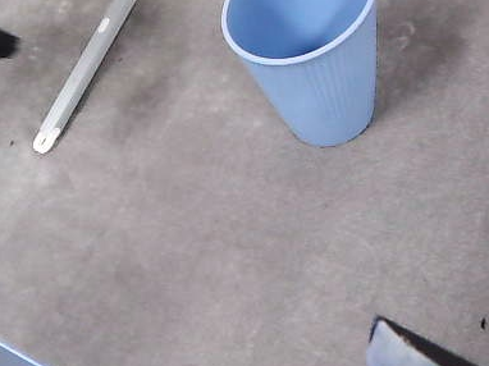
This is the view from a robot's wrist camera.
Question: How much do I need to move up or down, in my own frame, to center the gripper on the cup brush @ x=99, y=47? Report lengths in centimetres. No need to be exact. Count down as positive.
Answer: -3

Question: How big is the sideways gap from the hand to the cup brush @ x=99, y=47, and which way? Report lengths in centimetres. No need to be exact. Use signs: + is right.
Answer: -6

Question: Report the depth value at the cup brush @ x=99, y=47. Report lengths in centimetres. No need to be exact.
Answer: 50

